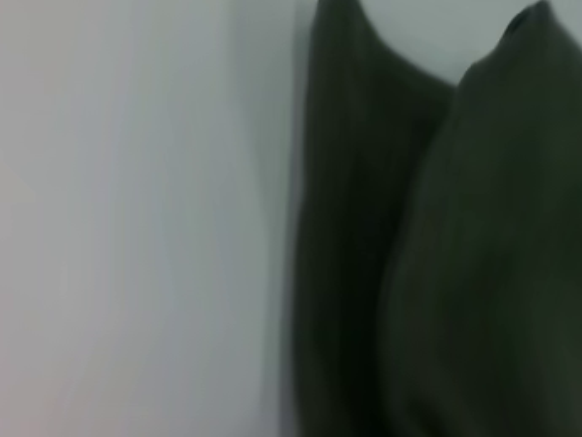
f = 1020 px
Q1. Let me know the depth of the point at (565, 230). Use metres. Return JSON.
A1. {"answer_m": 0.238}

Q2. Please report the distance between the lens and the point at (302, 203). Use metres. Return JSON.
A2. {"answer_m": 0.244}

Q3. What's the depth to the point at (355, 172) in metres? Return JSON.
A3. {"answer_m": 0.244}

